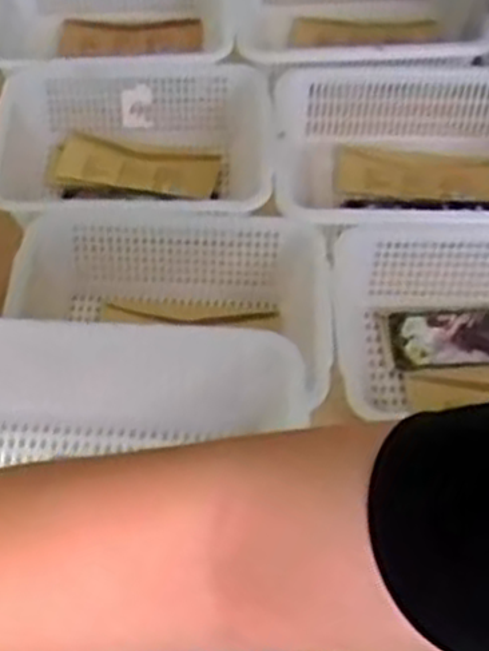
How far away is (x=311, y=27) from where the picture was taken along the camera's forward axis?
5.022 ft

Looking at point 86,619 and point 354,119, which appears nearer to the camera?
point 86,619

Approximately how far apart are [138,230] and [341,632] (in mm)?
858

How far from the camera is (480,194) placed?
1.328 meters

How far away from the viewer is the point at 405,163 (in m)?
1.316

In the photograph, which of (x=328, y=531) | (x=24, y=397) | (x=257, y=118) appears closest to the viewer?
(x=328, y=531)

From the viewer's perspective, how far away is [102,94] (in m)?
1.337

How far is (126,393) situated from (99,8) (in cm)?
84.7

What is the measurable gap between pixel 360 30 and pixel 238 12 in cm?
19.2

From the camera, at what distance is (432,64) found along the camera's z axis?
52.28 inches

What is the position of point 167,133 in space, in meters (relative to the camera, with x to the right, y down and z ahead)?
(-0.111, -0.272, 1.356)

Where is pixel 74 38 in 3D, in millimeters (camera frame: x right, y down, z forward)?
(-272, -455, 1511)

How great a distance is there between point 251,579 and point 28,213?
36.26 inches

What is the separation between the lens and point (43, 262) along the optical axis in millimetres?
1174

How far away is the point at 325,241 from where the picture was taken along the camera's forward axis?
114.4 centimetres

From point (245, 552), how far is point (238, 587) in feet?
0.052

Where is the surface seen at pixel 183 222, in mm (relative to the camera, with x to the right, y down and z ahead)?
(-75, -123, 1149)

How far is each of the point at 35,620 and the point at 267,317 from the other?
818mm

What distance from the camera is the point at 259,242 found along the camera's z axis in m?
1.147

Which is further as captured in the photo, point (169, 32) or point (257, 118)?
point (169, 32)

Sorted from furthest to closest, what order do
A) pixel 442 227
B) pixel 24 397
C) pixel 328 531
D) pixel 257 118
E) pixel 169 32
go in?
1. pixel 169 32
2. pixel 257 118
3. pixel 442 227
4. pixel 24 397
5. pixel 328 531

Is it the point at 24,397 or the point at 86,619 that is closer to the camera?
the point at 86,619

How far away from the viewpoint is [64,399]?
0.895 meters
